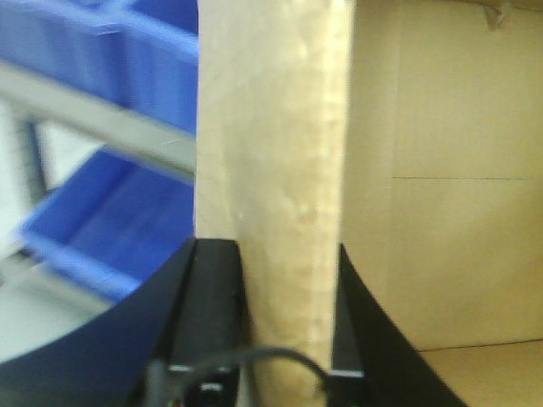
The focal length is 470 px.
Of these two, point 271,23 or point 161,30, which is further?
point 161,30

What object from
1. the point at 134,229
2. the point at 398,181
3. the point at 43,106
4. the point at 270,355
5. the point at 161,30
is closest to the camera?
the point at 270,355

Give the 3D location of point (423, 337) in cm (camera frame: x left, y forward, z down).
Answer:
(-11.0, 35.5, 9.7)

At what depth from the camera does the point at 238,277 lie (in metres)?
0.096

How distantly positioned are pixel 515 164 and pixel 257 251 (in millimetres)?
317

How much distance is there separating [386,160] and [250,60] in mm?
243

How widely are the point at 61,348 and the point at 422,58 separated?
312 millimetres

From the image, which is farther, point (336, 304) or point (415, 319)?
point (415, 319)

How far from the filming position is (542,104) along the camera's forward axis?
1.131ft

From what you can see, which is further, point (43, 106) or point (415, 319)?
point (43, 106)

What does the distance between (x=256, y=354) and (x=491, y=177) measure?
1.025 feet

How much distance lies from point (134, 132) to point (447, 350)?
1.684 feet

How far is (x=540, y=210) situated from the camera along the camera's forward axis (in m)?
0.356

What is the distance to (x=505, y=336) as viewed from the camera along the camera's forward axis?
1.210 ft

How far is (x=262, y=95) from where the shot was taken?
8.9 cm

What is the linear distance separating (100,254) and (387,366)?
99.9cm

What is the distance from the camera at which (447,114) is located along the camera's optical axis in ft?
1.087

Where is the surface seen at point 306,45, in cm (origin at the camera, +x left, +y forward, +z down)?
(-0.5, 7.0, -2.4)

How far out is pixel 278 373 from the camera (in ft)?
0.254

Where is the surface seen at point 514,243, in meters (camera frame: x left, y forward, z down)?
(-0.178, 0.355, 0.029)

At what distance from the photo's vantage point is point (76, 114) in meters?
0.695

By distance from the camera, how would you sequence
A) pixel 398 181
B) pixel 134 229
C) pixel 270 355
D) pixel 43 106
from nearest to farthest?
pixel 270 355, pixel 398 181, pixel 43 106, pixel 134 229

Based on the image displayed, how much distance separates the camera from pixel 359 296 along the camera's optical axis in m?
0.088
